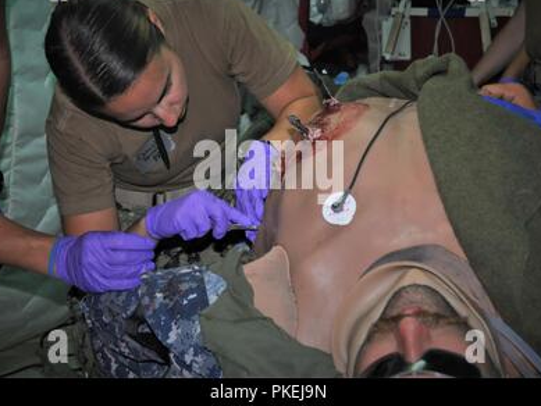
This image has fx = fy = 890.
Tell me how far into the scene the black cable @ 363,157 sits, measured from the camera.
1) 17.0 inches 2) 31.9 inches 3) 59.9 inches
3) 59.9 inches

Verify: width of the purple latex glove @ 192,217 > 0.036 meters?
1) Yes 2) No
1) Yes

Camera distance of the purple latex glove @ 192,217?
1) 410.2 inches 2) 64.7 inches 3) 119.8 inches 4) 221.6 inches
2) 64.7 inches

